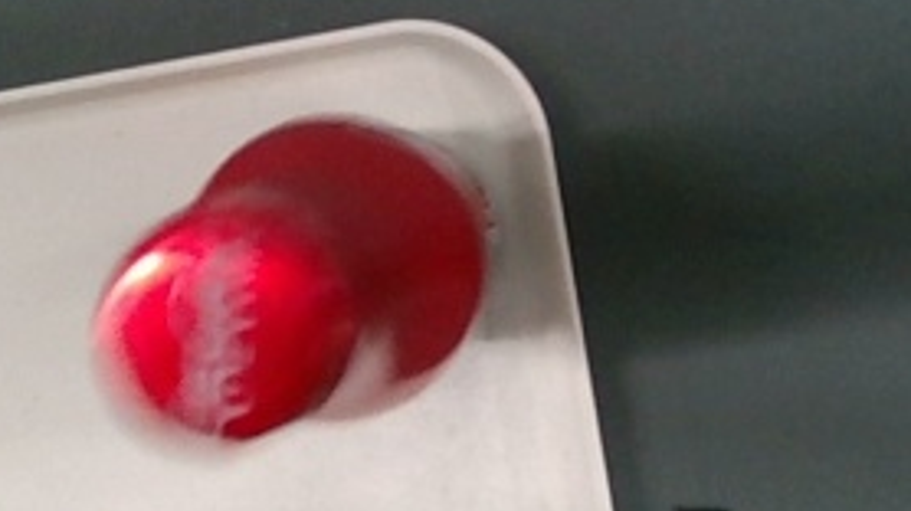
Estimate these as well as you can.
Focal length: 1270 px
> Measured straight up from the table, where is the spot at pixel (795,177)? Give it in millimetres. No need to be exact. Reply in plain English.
Relative to the table, the height of the spot at pixel (795,177) is 0mm.
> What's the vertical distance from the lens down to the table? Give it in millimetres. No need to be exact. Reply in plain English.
The lens's height over the table is 312mm.
